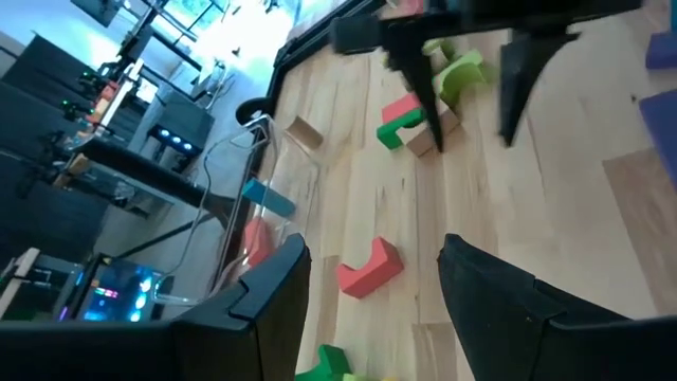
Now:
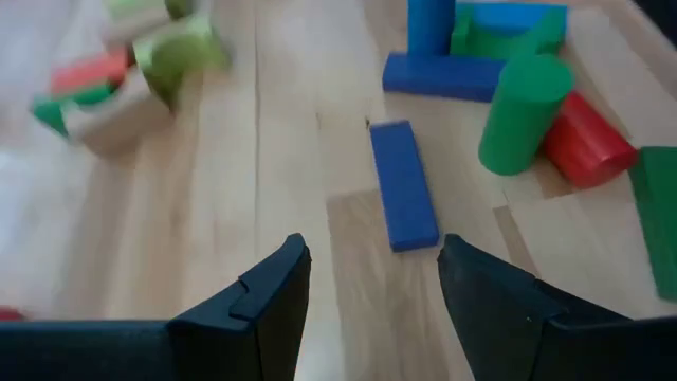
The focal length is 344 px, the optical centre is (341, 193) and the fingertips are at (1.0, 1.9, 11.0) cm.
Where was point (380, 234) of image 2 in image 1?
[662, 181]
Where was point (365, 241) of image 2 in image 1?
[646, 188]
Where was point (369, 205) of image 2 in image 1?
[646, 161]
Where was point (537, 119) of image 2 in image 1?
out of view
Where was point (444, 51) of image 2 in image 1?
out of view
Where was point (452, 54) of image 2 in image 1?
out of view
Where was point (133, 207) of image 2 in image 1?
[448, 184]
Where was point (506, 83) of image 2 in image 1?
out of view
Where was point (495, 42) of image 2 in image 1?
out of view
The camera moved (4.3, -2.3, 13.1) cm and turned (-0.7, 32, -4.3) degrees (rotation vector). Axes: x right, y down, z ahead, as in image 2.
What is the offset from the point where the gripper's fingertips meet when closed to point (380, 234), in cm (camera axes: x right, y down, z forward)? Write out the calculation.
In image 1: (662, 181)
Lens distortion: small
With the camera's turn undone = (662, 181) rotated by (0.7, -32, 4.3) degrees = (408, 192)
Disparity in y = 192 - 234 = -42 px
Pixels from centre = 192 - 193 = -1 px
Depth = (focal length × move down - pixels from centre × move ahead) / disparity = (344 × (-2.3) - (-1) × 13.1) / (-42) = (-791.2 - (-13.1)) / (-42) = -778.1 / (-42) = 18.5 cm
Right of the camera = (x - centre x) × depth / focal length = (380 - 341) × 18.5 / 344 = 2.1 cm
Down from the camera = (y - centre y) × depth / focal length = (234 - 193) × 18.5 / 344 = 2.2 cm
Offset = (right, down, depth) - fingertips = (2.1, 2.2, 18.5) - (1.0, 1.9, 11.0) = (1.1, 0.3, 7.5) cm
Would closing now pinch that exact spot? no
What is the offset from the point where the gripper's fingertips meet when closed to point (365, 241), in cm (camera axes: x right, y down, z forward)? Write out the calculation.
In image 1: (646, 188)
Lens distortion: small
With the camera's turn undone = (646, 188) rotated by (0.7, -32, 4.3) degrees = (399, 197)
Disparity in y = 197 - 241 = -44 px
Pixels from centre = 197 - 193 = 4 px
Depth = (focal length × move down - pixels from centre × move ahead) / disparity = (344 × (-2.3) - 4 × 13.1) / (-44) = (-791.2 - 52.4) / (-44) = -843.6 / (-44) = 19.2 cm
Right of the camera = (x - centre x) × depth / focal length = (365 - 341) × 19.2 / 344 = 1.3 cm
Down from the camera = (y - centre y) × depth / focal length = (241 - 193) × 19.2 / 344 = 2.7 cm
Offset = (right, down, depth) - fingertips = (1.3, 2.7, 19.2) - (1.0, 1.9, 11.0) = (0.3, 0.8, 8.2) cm
Would closing now pinch that exact spot? no
